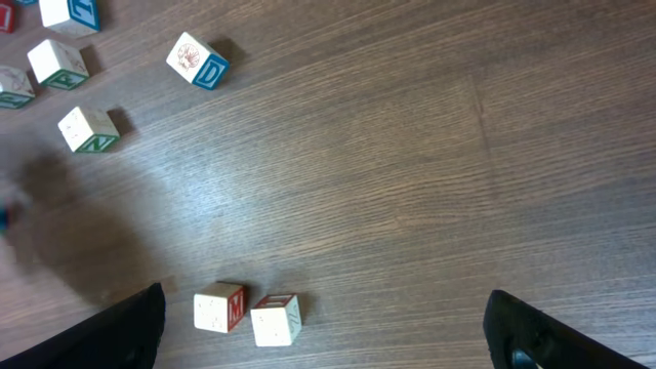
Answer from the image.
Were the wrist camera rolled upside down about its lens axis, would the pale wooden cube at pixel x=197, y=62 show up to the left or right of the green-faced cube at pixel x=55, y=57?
left
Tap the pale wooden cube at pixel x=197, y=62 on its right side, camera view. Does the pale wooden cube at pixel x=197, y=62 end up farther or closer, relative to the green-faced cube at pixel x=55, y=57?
closer
